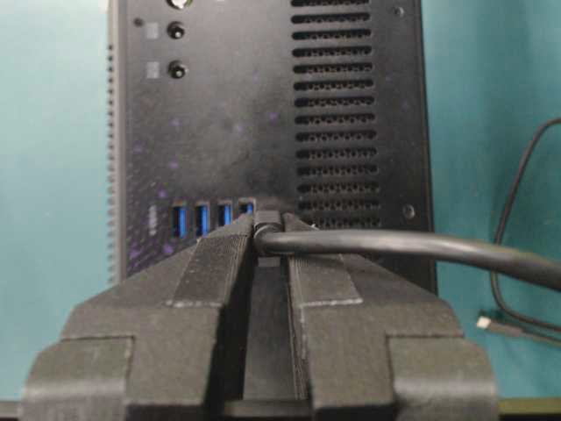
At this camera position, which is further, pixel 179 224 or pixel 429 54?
pixel 429 54

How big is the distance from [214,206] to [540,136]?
27.9cm

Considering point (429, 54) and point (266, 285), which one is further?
point (429, 54)

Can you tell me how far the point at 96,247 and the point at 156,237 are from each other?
20.0 centimetres

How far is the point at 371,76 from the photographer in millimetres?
211

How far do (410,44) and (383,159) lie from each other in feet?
0.146

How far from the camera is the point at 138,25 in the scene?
0.705ft

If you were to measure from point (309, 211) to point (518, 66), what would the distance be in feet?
0.878

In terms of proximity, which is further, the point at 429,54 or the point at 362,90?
the point at 429,54

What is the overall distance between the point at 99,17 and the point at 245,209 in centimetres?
26.8

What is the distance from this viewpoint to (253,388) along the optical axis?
0.668 ft

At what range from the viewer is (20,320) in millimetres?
392

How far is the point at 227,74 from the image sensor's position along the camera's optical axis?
21.2 cm

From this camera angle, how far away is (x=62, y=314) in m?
0.390

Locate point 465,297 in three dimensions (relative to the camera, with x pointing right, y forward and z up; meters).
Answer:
(0.127, 0.387, -0.053)

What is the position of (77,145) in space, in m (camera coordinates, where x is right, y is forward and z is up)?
(-0.140, 0.398, 0.052)

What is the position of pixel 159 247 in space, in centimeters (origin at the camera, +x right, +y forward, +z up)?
(-4.3, 20.8, -1.0)

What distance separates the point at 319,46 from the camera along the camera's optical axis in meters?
0.213

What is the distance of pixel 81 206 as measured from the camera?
39.4 cm

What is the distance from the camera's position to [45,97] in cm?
40.1
